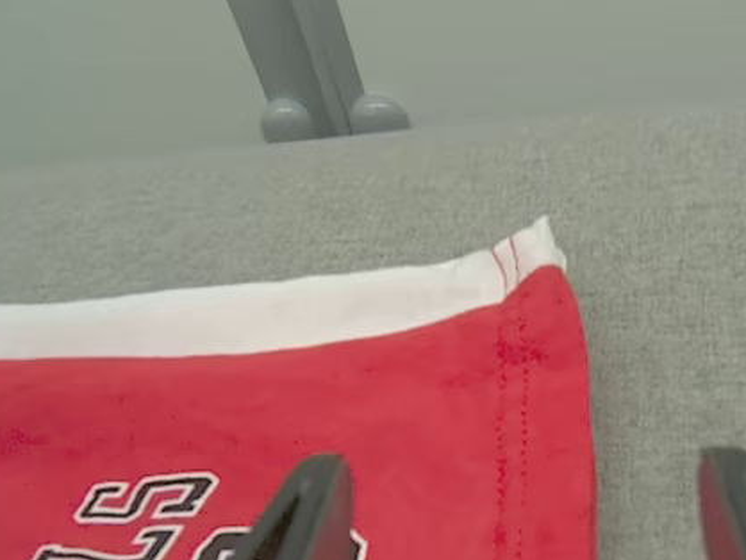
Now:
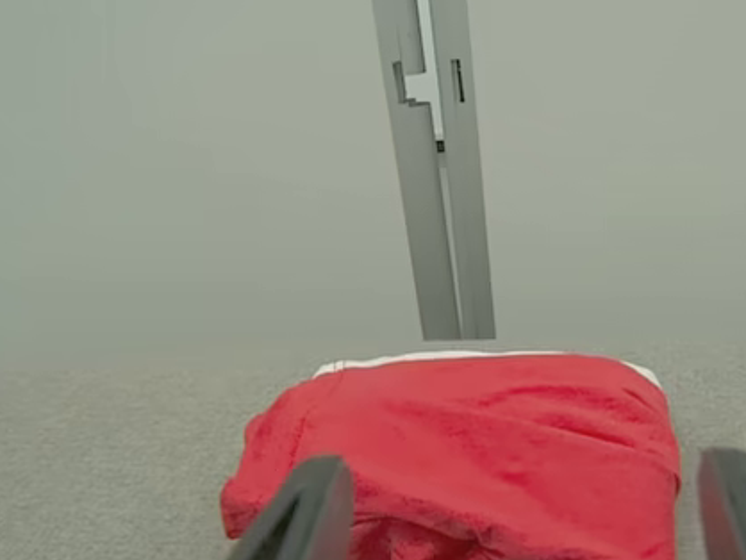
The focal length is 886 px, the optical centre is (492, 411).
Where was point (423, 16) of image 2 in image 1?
out of view
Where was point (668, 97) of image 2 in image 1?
out of view
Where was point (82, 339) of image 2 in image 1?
out of view
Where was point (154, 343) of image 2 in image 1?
out of view
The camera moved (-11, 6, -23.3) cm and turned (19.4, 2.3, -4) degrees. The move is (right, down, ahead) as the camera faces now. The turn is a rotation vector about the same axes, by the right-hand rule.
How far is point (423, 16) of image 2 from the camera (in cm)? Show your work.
Same point in image 1: out of view, so can't triangulate
Depth by eye: about 75.4 cm
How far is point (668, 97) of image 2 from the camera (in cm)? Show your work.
Same point in image 1: out of view, so can't triangulate
Depth by eye: about 74.8 cm
